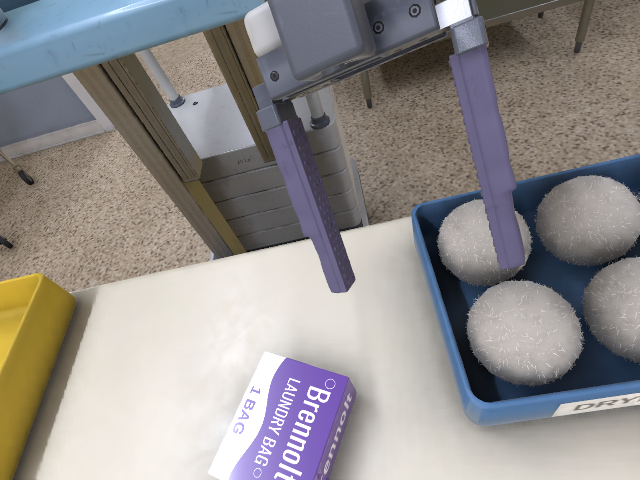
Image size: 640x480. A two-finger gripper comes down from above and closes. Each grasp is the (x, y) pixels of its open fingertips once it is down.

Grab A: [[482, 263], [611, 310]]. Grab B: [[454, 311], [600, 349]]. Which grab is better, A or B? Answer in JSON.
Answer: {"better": "B", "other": "slips"}

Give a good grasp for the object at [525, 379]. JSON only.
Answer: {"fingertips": [[451, 311], [602, 366]]}

